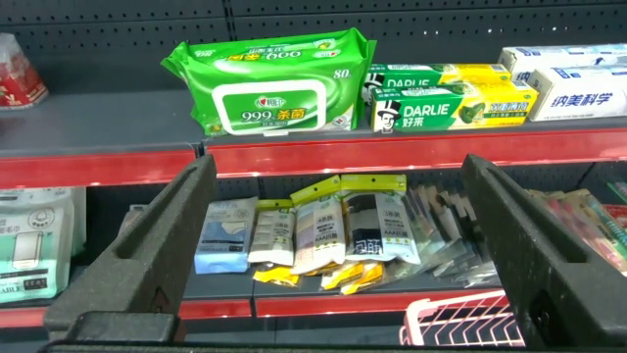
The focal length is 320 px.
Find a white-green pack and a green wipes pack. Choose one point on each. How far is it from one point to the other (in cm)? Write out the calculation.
White-green pack: pixel (37, 210), depth ~ 71.7 cm
Green wipes pack: pixel (272, 86), depth ~ 32.3 cm
Offset in the image plane ~ 60.2 cm
Depth offset = 71.7 - 32.3 = 39.4 cm
Straight-line distance = sqrt(offset in the image plane**2 + depth offset**2) = sqrt(60.2**2 + 39.4**2) = 71.9 cm
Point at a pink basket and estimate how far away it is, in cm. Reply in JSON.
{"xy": [468, 320], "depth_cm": 79.9}
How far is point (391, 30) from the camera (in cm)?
59.4
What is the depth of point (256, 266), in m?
0.746
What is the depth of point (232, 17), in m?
0.560
